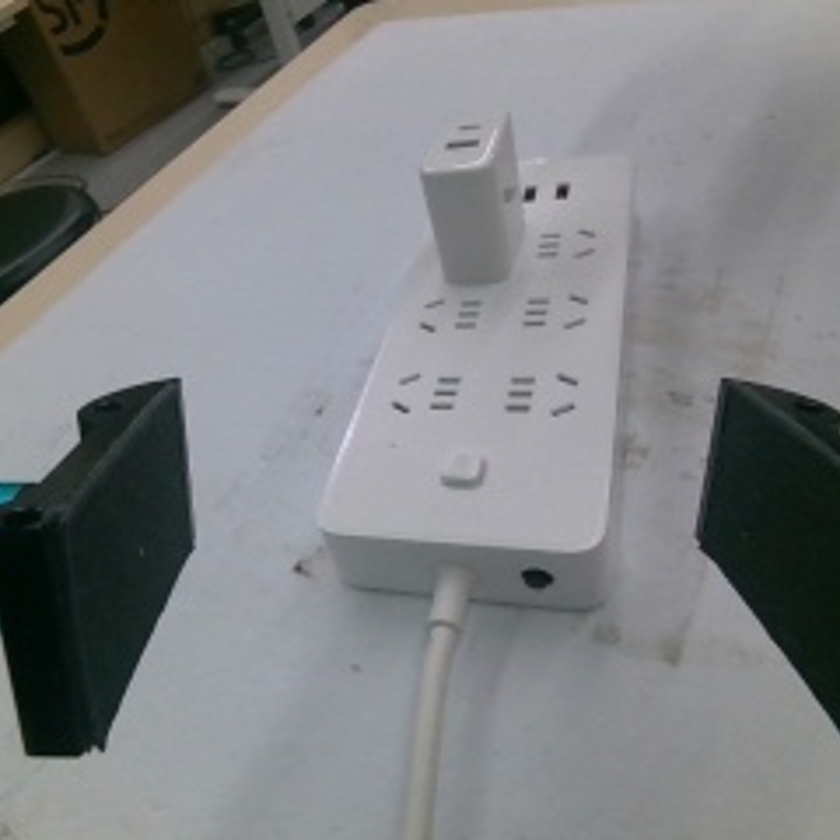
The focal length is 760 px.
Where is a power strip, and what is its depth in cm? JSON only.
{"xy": [474, 484], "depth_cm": 22.6}
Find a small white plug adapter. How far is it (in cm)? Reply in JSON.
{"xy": [467, 173], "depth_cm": 26.5}
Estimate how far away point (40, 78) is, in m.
2.340
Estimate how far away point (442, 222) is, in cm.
28.1
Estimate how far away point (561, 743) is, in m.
0.198
